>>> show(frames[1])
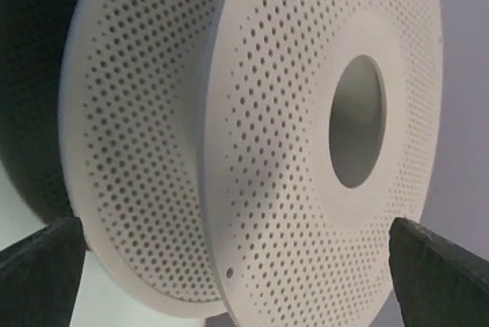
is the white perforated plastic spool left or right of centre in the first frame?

Left.

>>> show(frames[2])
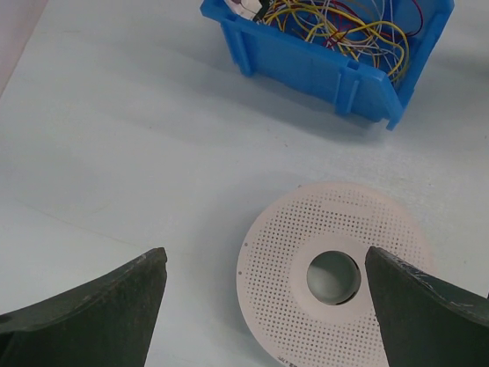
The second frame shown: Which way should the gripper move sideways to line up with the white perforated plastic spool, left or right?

Right.

